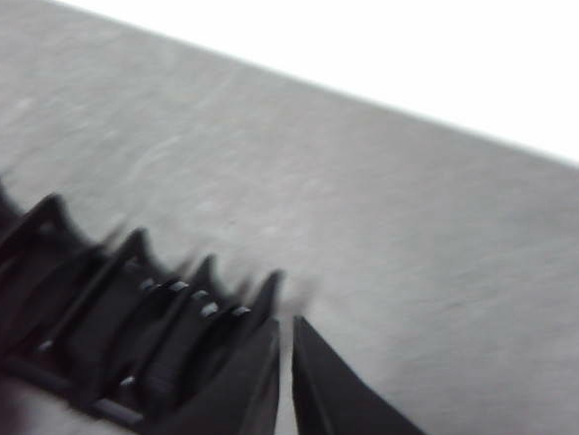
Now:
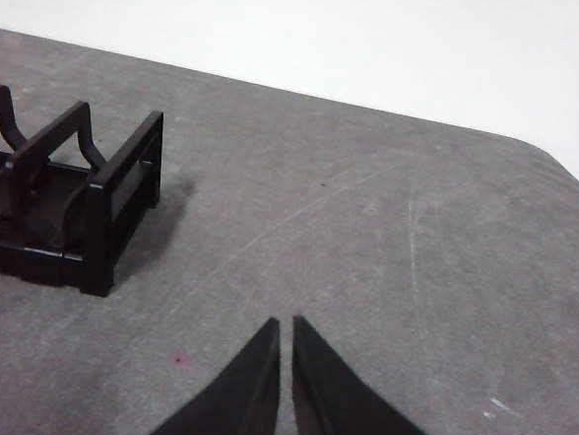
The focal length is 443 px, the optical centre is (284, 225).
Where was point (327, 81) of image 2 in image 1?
[495, 121]
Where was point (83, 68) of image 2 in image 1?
[229, 99]
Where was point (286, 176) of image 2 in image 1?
[412, 288]
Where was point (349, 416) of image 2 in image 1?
on the gripper
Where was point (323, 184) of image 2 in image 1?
[453, 306]
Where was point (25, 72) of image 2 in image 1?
[174, 109]
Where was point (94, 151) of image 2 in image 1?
[216, 288]
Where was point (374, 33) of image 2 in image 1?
[571, 76]
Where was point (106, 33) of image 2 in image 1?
[257, 46]
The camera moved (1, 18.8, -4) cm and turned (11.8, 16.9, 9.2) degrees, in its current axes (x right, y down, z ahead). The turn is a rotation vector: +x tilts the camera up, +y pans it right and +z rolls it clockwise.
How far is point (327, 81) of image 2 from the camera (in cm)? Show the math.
Match in image 1: (495, 121)
Lens distortion: small
Corrected for the turn = (495, 121) rotated by (-11.8, -16.9, -9.2) degrees = (337, 200)
Parallax in y = 200 - 81 = 119 px
Pixels from centre = 200 - 225 = -25 px
Depth = (focal length * move down - pixels from centre * move ahead) / parallax = (443 * 18.8 - (-25) * (-4)) / 119 = (8328.4 - 100) / 119 = 8228.4 / 119 = 69.1 cm
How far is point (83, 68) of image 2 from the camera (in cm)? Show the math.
Match in image 1: (229, 99)
Lens distortion: small
Corrected for the turn = (229, 99) rotated by (-11.8, -16.9, -9.2) degrees = (78, 209)
Parallax in y = 209 - 68 = 141 px
Pixels from centre = 209 - 225 = -16 px
Depth = (focal length * move down - pixels from centre * move ahead) / parallax = (443 * 18.8 - (-16) * (-4)) / 141 = (8328.4 - 64) / 141 = 8264.4 / 141 = 58.6 cm
